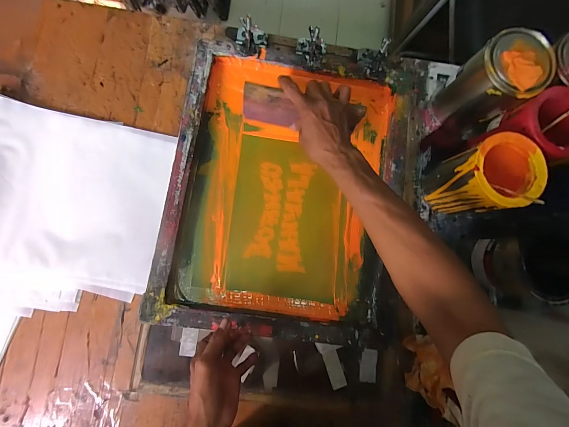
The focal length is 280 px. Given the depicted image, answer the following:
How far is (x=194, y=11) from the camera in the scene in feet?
4.240

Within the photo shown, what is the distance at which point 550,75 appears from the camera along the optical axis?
1.374 ft

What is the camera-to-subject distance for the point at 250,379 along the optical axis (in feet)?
1.580

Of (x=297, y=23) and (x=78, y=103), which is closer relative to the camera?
(x=78, y=103)

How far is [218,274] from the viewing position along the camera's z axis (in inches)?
19.01

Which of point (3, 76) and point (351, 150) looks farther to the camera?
point (3, 76)

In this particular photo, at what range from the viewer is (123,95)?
0.516m

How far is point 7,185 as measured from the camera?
467 mm

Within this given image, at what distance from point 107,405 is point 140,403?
50 millimetres

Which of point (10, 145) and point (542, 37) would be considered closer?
point (542, 37)

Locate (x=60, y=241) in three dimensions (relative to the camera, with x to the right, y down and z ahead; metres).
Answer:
(-0.376, 0.047, 0.469)

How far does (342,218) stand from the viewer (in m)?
0.509

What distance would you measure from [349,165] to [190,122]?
0.288 metres

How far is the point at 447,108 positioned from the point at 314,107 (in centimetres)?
29.6

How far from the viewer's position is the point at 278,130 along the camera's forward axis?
0.525 meters

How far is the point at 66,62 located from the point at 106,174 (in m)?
0.226

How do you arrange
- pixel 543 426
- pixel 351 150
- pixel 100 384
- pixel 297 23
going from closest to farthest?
1. pixel 543 426
2. pixel 351 150
3. pixel 100 384
4. pixel 297 23

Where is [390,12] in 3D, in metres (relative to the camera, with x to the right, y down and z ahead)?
(0.496, -0.942, 1.312)

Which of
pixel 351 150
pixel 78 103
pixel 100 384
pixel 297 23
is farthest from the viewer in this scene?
pixel 297 23

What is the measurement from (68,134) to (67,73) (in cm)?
12.3

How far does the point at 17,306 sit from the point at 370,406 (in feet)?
2.011

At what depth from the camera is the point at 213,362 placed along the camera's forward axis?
0.369m

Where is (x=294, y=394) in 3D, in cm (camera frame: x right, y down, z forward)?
(1.7, 31.5, 48.8)
